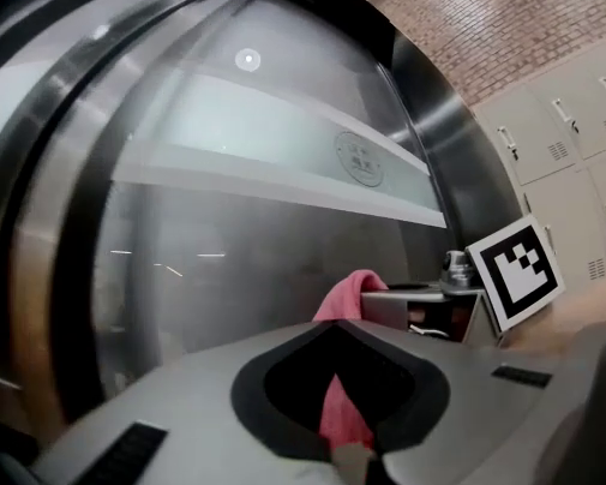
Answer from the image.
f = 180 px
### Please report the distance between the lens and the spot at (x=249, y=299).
The depth is 17.4cm.

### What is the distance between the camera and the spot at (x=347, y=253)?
Looks like 24.6cm.

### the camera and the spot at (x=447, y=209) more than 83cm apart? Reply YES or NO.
NO

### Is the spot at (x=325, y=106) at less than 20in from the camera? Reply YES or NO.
YES

